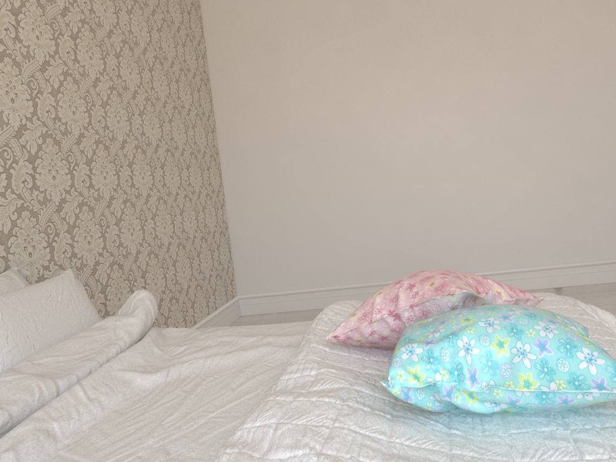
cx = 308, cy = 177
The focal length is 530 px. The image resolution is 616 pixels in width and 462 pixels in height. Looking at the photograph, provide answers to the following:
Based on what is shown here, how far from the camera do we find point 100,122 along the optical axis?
100 inches

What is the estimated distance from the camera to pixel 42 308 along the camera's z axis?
59.8 inches

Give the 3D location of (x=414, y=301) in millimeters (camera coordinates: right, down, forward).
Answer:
(216, 251, 1075)

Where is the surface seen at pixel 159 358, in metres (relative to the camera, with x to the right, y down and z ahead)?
(-0.40, 0.48, 1.41)

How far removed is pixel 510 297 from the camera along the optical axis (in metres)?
1.14

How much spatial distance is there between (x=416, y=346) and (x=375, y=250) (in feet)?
10.2

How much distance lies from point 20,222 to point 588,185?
3.45 metres

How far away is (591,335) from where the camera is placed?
3.67 ft

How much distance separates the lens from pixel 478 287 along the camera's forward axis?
112 centimetres

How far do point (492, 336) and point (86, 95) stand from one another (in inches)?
86.1

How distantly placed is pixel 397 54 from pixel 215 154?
1.56m

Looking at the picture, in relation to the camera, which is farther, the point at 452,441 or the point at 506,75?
the point at 506,75

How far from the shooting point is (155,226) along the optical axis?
2951 mm

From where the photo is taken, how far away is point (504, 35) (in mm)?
3766

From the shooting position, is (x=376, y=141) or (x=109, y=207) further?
(x=376, y=141)

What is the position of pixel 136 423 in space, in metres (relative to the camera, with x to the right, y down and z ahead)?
(-0.33, 0.47, 1.02)

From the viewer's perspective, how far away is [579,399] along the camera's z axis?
738 mm

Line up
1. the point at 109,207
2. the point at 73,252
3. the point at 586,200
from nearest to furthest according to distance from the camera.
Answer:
the point at 73,252, the point at 109,207, the point at 586,200

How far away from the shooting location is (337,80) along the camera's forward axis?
3.98m

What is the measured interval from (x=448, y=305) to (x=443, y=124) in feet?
9.79

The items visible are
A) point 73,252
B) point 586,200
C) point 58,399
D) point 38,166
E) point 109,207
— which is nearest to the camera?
point 58,399

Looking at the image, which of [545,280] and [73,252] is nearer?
[73,252]

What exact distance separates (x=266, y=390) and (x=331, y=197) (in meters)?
2.90
